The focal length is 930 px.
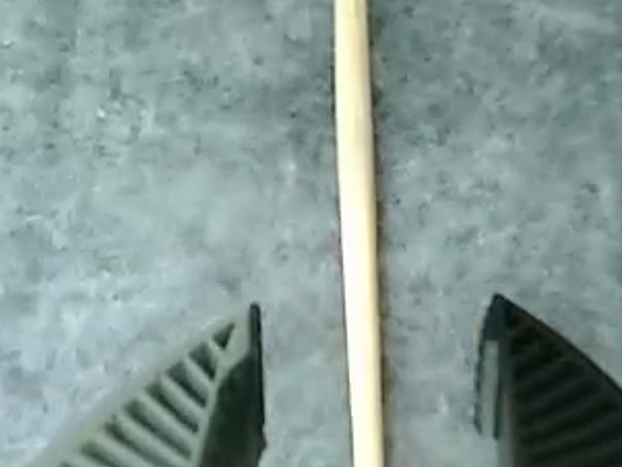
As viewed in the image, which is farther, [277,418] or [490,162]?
[277,418]

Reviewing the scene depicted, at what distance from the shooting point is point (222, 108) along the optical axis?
14.4 cm

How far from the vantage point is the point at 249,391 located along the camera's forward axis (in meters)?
0.122

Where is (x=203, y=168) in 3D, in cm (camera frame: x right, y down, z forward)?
(-1.7, -1.0, 14.9)

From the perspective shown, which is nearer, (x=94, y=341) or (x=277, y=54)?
(x=277, y=54)

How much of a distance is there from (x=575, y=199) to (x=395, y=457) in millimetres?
63

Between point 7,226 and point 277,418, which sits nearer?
point 7,226

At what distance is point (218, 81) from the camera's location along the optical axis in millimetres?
141

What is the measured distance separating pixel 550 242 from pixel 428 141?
0.029 metres

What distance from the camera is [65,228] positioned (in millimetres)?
155

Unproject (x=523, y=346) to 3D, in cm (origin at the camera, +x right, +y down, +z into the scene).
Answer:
(2.7, 1.5, 12.1)

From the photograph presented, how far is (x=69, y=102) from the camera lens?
0.143 meters

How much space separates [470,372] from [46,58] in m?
0.091

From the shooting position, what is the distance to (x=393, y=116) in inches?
5.67

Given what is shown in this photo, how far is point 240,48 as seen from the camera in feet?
0.455

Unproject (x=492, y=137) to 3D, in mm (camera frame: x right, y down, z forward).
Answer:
(29, -15, 146)

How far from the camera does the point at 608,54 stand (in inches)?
5.44

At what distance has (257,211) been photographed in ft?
0.502

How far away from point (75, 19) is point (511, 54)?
0.065m

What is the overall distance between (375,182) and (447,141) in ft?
0.044

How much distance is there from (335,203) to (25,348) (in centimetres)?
6.2
